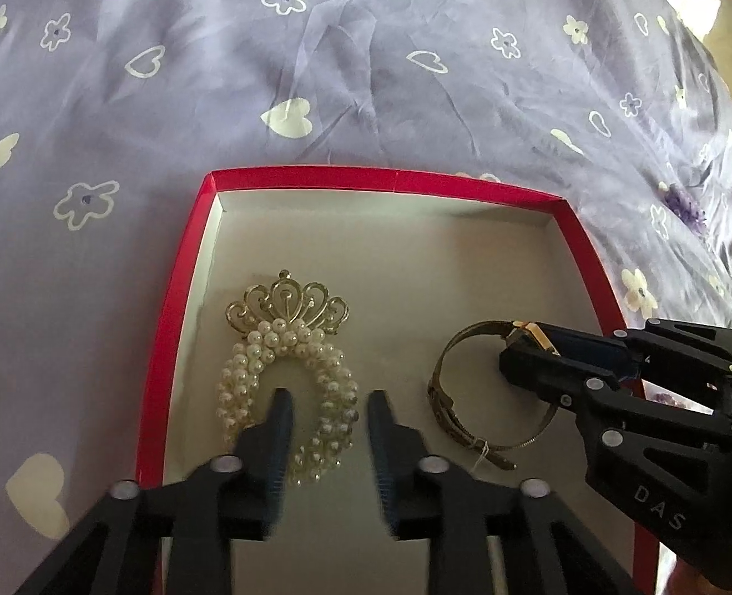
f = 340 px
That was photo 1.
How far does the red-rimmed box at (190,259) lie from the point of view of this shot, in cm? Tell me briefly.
Close to 13 cm.
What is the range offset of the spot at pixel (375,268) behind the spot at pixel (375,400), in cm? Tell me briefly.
5 cm, approximately.
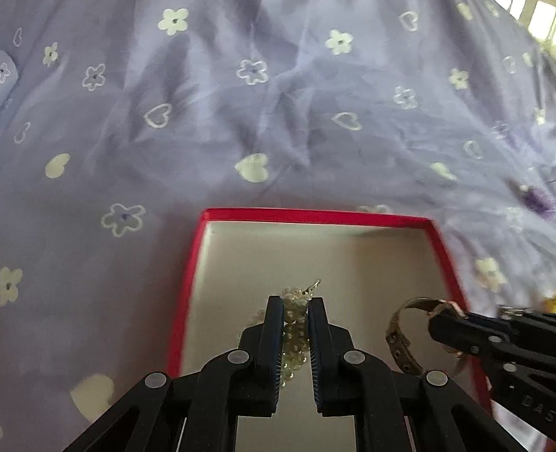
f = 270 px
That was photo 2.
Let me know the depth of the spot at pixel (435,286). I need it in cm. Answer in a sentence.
I'd estimate 20 cm.
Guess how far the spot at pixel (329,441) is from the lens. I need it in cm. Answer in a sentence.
The spot at pixel (329,441) sits about 13 cm away.
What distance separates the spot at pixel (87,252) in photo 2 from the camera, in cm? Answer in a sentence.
I'd estimate 19 cm.
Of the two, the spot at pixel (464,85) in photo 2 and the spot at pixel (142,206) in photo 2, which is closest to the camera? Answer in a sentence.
The spot at pixel (142,206) in photo 2 is closest.
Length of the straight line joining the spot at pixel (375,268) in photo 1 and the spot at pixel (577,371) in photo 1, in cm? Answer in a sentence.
It comes to 10 cm.
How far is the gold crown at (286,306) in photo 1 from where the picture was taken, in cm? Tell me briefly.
Roughly 14 cm.
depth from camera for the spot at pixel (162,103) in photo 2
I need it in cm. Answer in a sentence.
I'd say 30 cm.
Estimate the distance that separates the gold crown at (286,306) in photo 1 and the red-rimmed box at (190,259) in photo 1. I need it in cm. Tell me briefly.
Just about 5 cm.
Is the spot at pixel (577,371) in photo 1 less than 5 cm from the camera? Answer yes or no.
No
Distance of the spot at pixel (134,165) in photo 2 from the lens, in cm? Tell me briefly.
Maybe 26 cm.
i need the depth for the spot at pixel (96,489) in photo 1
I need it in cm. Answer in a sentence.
It's roughly 8 cm from the lens.
